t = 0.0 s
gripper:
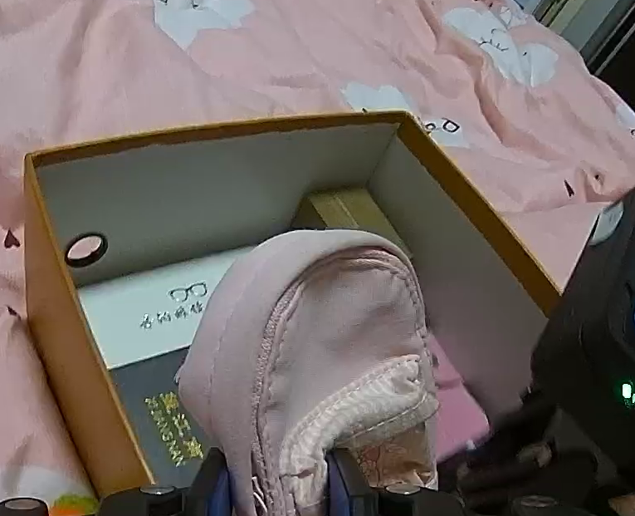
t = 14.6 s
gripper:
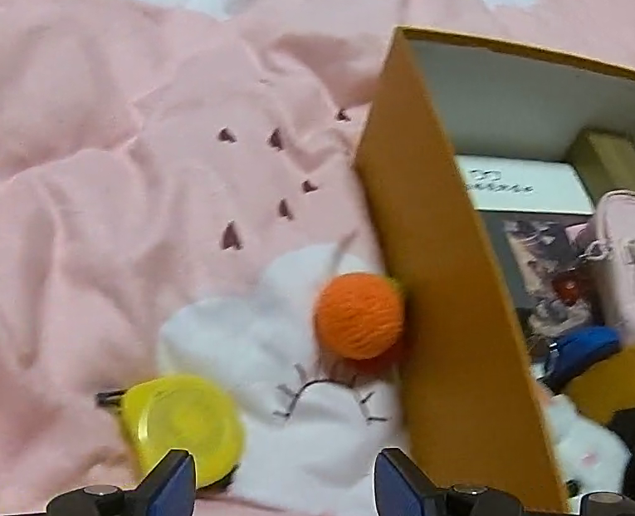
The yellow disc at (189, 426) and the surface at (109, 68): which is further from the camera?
surface at (109, 68)
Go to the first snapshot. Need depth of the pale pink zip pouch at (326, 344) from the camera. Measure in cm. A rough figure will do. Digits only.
14
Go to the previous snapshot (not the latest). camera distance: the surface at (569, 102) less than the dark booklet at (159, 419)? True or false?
false
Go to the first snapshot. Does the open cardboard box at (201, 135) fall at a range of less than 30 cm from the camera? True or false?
true
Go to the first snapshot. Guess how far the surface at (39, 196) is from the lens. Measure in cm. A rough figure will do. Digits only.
20
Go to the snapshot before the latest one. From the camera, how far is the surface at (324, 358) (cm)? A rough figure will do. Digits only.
14
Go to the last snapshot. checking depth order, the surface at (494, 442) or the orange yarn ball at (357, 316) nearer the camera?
surface at (494, 442)
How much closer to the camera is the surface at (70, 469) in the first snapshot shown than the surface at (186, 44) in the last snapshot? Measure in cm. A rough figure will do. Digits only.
18
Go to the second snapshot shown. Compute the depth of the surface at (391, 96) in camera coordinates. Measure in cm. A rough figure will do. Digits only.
33
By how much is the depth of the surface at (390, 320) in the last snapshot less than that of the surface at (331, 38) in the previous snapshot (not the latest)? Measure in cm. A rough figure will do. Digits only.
25
